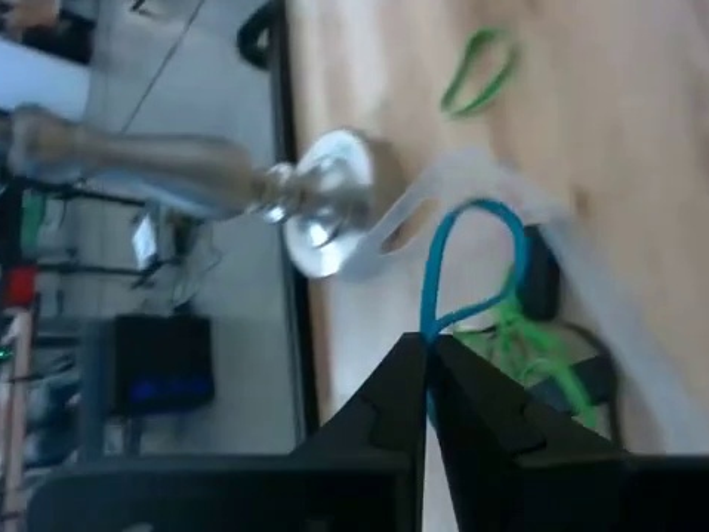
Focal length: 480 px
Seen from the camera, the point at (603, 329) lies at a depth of 9.8 in.
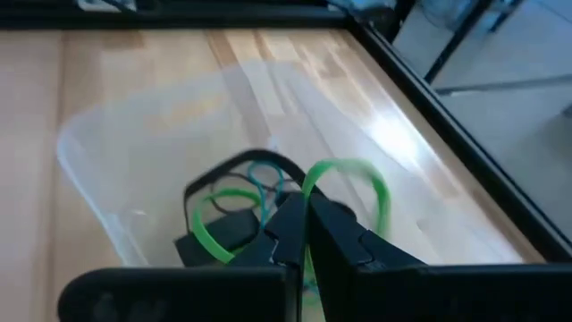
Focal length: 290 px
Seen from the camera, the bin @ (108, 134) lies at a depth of 9.0 in.
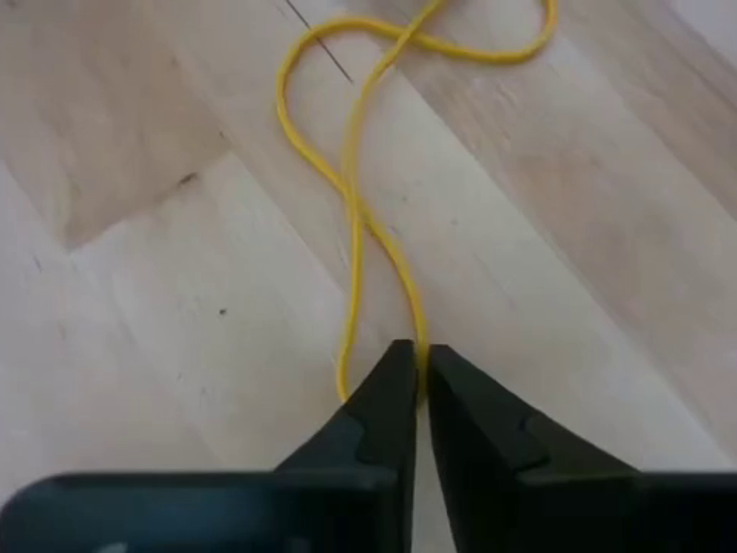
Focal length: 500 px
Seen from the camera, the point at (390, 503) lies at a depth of 1.4 in.
